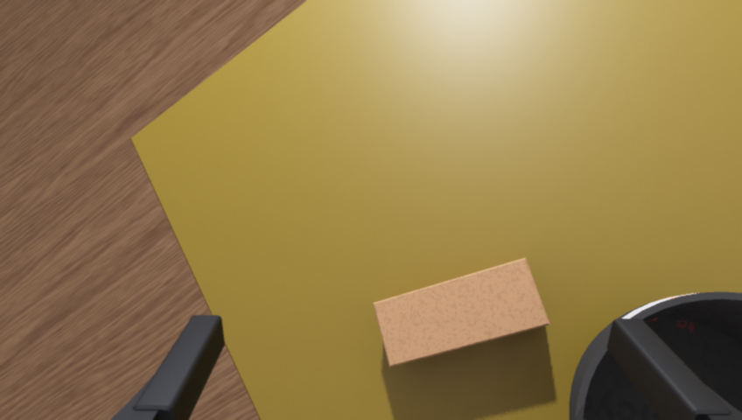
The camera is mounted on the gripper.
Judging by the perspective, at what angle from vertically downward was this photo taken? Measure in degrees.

20°

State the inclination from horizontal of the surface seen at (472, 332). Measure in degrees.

0°

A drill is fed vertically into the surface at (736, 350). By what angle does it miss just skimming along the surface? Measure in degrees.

90°

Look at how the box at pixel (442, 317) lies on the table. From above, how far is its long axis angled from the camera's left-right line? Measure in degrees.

15°

